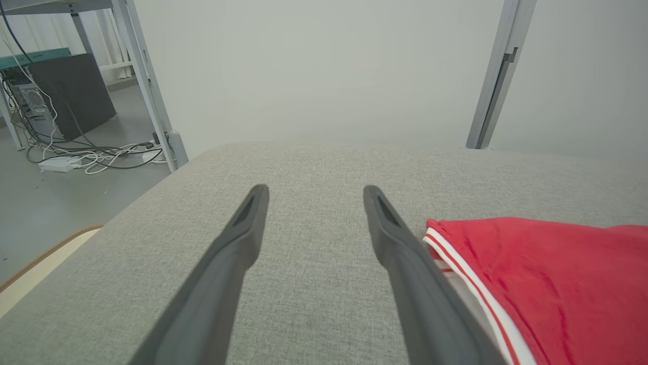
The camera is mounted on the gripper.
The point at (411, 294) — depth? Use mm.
roughly 63 mm
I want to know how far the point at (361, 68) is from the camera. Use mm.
roughly 664 mm
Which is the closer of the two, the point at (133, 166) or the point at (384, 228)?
the point at (384, 228)
